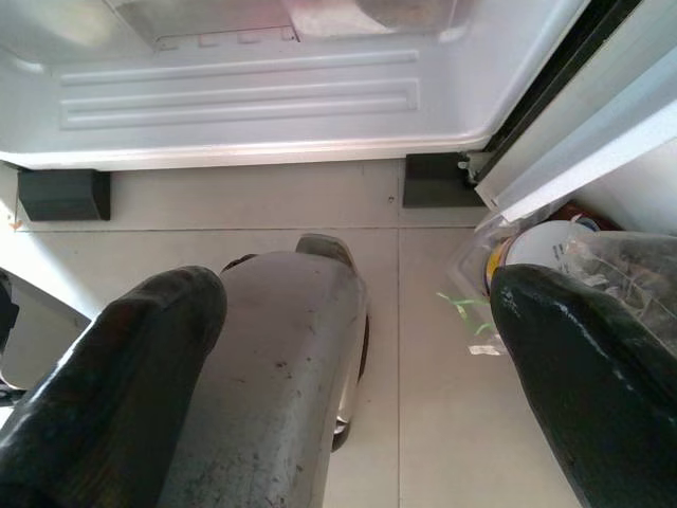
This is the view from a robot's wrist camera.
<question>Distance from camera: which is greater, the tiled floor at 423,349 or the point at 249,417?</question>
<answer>the tiled floor at 423,349</answer>
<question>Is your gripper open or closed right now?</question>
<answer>It is open.</answer>
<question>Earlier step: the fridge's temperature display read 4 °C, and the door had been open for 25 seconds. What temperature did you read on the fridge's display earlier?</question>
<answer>The display read 4 °C.</answer>
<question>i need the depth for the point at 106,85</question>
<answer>roughly 48.6 cm</answer>
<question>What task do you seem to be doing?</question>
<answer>Possibly opening or closing a fridge.</answer>
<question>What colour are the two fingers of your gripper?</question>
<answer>Both gripper fingers are black.</answer>
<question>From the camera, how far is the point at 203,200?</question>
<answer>roughly 57.6 cm</answer>
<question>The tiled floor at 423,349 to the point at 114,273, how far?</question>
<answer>roughly 43.7 cm</answer>
